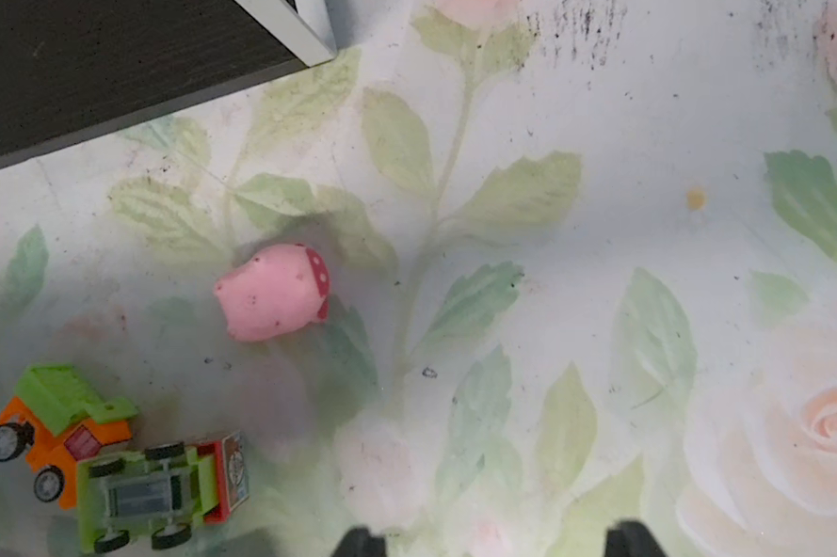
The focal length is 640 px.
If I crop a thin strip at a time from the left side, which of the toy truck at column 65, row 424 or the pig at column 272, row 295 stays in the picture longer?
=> the pig
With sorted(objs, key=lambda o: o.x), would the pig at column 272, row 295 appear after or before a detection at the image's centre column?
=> before
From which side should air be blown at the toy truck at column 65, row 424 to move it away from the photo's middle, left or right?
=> right
